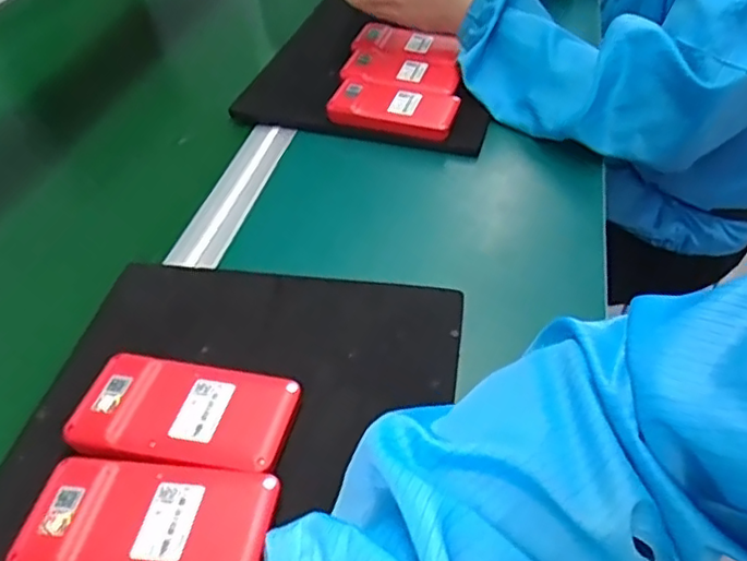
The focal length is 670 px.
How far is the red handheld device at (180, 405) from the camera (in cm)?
39.2
